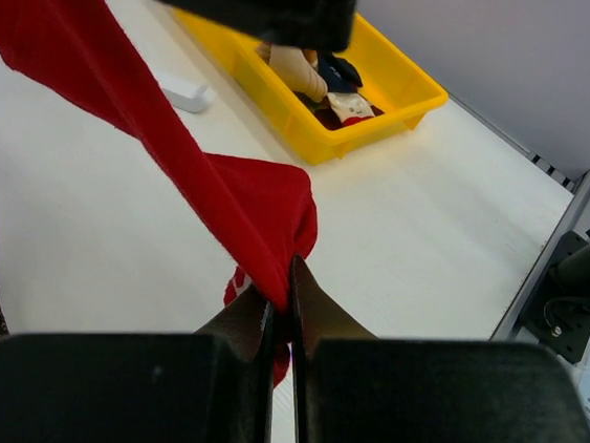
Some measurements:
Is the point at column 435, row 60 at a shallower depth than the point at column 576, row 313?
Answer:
no
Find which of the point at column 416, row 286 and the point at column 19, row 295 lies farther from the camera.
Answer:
The point at column 416, row 286 lies farther out.
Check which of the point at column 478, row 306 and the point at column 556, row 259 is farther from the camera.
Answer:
The point at column 556, row 259 lies farther out.
